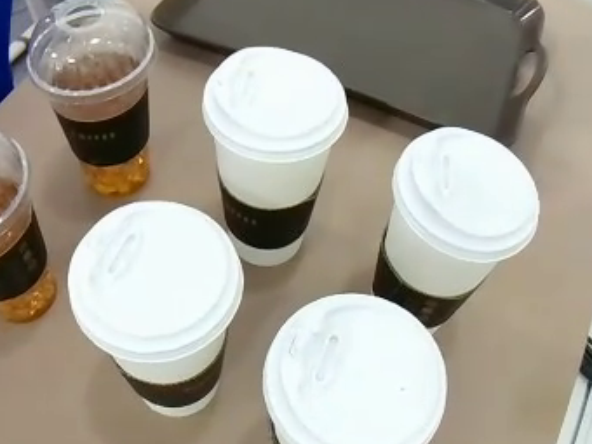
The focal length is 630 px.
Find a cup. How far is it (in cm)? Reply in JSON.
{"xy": [274, 105], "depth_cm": 36.4}
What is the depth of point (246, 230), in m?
0.46
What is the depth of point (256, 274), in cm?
50.2
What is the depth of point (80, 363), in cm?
46.9
